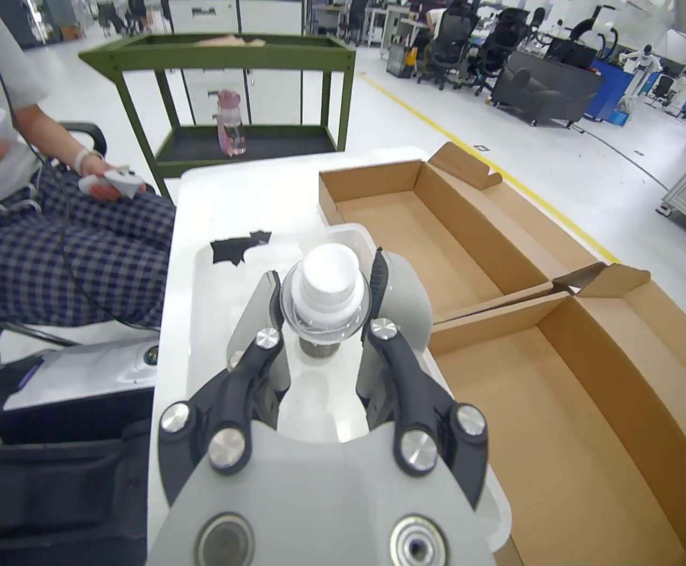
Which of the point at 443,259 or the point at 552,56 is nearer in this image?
the point at 443,259

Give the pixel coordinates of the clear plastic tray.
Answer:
(352, 231)

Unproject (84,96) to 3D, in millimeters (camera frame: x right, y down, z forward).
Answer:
(-2693, -1927, 2576)

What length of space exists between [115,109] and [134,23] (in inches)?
118.46

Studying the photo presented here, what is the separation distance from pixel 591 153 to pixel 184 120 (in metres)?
3.993

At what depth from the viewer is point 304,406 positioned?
270 mm

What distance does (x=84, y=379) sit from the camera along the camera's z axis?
47.9cm

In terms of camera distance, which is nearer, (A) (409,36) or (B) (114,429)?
(B) (114,429)

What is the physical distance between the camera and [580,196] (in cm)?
179.0

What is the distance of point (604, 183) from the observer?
1.977 metres

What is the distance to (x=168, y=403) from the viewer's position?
0.265 meters

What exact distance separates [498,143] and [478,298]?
2.671 metres

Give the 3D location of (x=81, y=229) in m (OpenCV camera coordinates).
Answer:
(-0.490, -0.084, 0.481)

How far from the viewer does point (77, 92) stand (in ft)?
8.668

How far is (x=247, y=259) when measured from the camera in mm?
300

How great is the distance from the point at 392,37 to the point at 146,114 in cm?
379.3

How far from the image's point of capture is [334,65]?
2.293 ft

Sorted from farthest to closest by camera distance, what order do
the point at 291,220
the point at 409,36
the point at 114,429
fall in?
1. the point at 409,36
2. the point at 114,429
3. the point at 291,220
